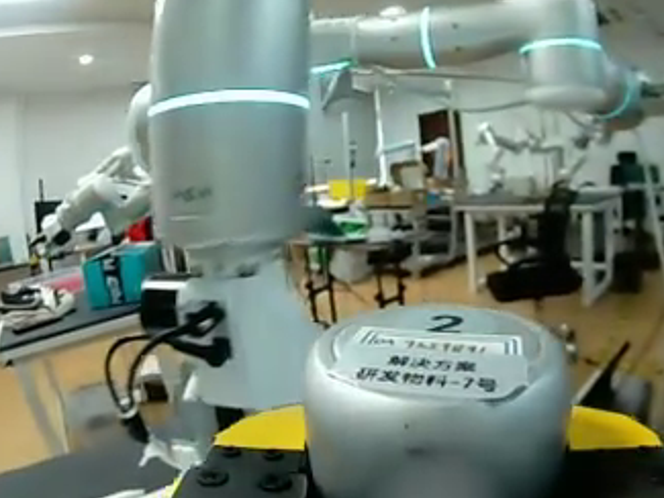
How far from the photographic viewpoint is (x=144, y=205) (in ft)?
4.534

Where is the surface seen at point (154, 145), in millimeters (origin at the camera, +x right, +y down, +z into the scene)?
(-103, -55, 226)

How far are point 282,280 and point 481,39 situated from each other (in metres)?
0.495

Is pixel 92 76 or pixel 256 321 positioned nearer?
pixel 256 321

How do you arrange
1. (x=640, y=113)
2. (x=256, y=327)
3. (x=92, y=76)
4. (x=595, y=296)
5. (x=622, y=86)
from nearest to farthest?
(x=256, y=327), (x=622, y=86), (x=640, y=113), (x=595, y=296), (x=92, y=76)

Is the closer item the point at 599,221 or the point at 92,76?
the point at 599,221

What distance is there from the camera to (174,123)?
212 mm

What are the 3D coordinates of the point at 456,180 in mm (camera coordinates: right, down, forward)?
(1442, -802, 4861)

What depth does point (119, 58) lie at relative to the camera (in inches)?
146.29

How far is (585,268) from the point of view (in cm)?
268.7

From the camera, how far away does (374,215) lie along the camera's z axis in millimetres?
4476

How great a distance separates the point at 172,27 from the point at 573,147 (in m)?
3.470

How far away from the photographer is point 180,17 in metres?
0.203

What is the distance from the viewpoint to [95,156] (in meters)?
4.250

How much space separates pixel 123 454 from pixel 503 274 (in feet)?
6.401

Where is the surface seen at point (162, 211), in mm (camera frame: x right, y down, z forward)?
(-96, -19, 228)

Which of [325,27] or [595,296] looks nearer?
[325,27]

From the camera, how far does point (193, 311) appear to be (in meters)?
0.228

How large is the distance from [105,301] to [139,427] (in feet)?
3.990

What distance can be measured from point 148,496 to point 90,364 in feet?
9.469

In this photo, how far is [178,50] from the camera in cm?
20.6

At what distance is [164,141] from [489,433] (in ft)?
0.702

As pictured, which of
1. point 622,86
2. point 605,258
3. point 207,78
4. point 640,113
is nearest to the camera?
point 207,78
